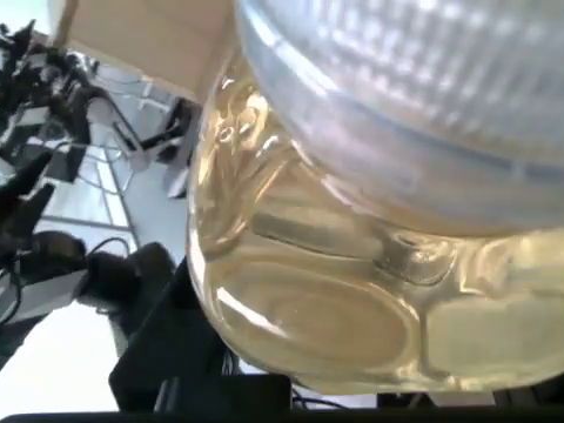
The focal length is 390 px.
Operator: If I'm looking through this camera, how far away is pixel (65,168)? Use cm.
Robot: 279.6 cm
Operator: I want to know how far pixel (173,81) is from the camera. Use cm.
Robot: 82.0 cm
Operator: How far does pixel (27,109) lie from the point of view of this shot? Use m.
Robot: 1.448 m
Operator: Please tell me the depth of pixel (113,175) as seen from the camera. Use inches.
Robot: 125.6 in
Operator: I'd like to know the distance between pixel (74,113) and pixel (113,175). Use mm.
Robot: 1747 mm
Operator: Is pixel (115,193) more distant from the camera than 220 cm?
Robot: yes
